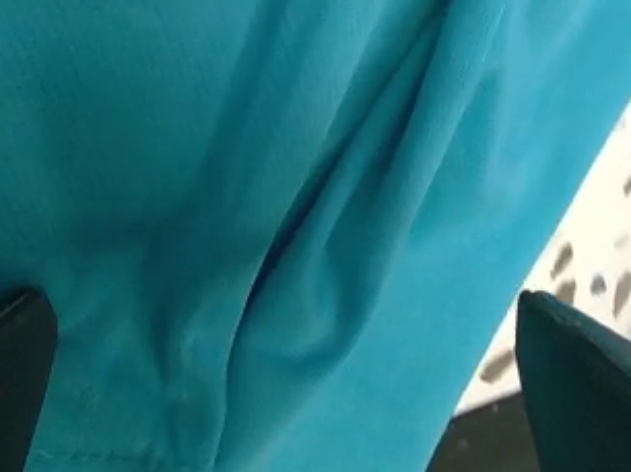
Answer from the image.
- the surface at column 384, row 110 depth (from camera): 16.3 cm.
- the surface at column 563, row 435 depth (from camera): 12.1 cm.
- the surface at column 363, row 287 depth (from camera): 17.3 cm.
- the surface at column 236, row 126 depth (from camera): 14.8 cm.
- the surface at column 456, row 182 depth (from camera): 18.5 cm.
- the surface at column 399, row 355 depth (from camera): 20.4 cm.
